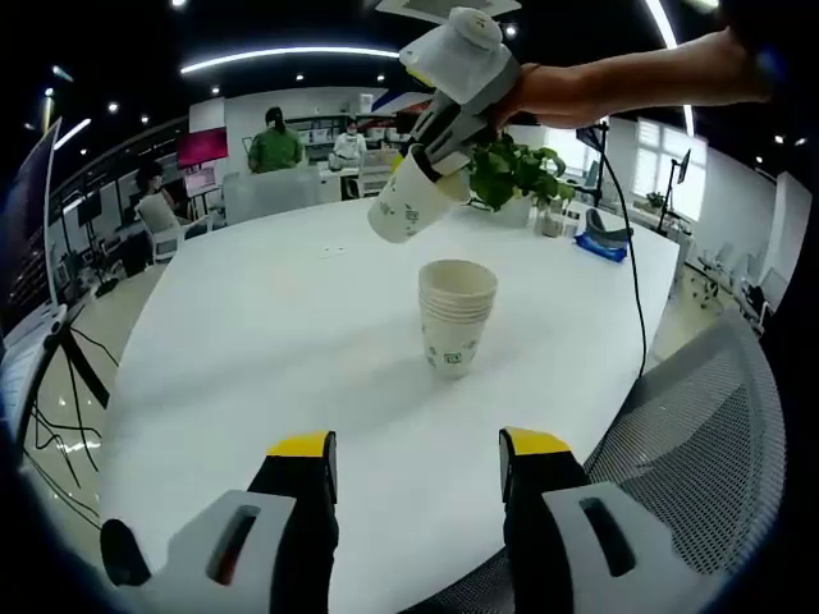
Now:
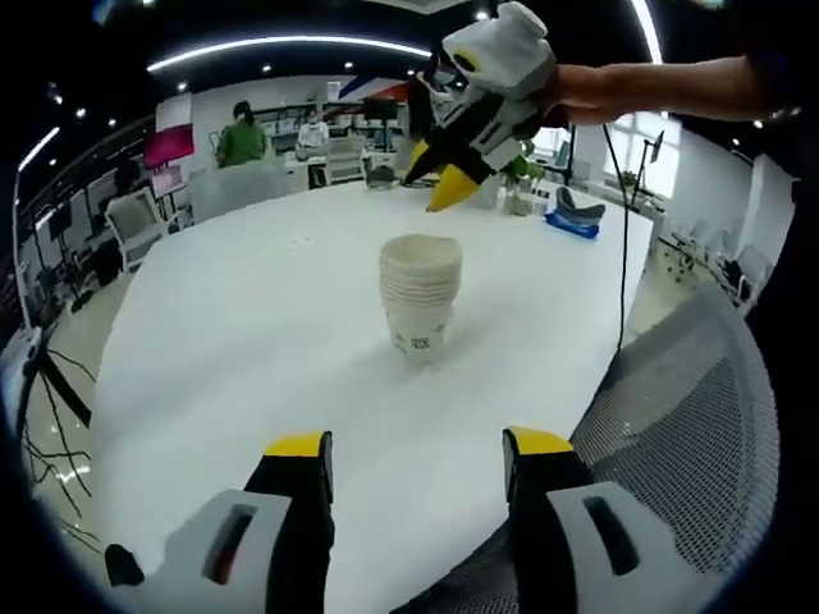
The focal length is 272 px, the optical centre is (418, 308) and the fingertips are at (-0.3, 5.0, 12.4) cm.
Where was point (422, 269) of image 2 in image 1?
[458, 289]
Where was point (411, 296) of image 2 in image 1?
[446, 313]
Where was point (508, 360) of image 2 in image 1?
[535, 379]
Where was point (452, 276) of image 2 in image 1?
[486, 298]
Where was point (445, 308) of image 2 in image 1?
[478, 326]
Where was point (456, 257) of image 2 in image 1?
[491, 281]
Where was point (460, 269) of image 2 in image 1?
[494, 292]
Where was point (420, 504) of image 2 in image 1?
[433, 512]
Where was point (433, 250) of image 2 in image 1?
[469, 273]
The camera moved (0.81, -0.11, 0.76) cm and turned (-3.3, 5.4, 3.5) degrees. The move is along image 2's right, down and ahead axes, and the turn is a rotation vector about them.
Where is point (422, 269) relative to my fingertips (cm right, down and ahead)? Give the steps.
Match in image 1: (458, 289)
Lens distortion: small
With the camera's turn undone = (458, 289) rotated by (3.3, -5.4, -3.5) degrees = (431, 272)
Parallax in x = 431 − 422 = 9 px, too small to triangulate
Depth by eye ≈ 21.7 cm
Right of the camera = (x − centre x) × depth / focal length = (422 − 418) × 21.7 / 272 = 0.3 cm
Down from the camera = (y − centre y) × depth / focal length = (269 − 308) × 21.7 / 272 = -3.1 cm
From the fingertips = (right, down, depth) − fingertips = (0.3, -3.1, 21.7) − (-0.3, 5.0, 12.4) = (0.6, -8.1, 9.3) cm
Between the fingers? no
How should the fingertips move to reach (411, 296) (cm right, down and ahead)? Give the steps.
Match in image 1: (446, 313)
Lens distortion: small
With the camera's turn undone = (446, 313) rotated by (3.3, -5.4, -3.5) degrees = (420, 296)
Parallax in x = 420 − 411 = 9 px, too small to triangulate
Depth by eye ≈ 22.8 cm
Right of the camera = (x − centre x) × depth / focal length = (411 − 418) × 22.8 / 272 = -0.6 cm
Down from the camera = (y − centre y) × depth / focal length = (296 − 308) × 22.8 / 272 = -1.0 cm
From the fingertips = (right, down, depth) − fingertips = (-0.6, -1.0, 22.8) − (-0.3, 5.0, 12.4) = (-0.3, -6.0, 10.4) cm
Between the fingers? no
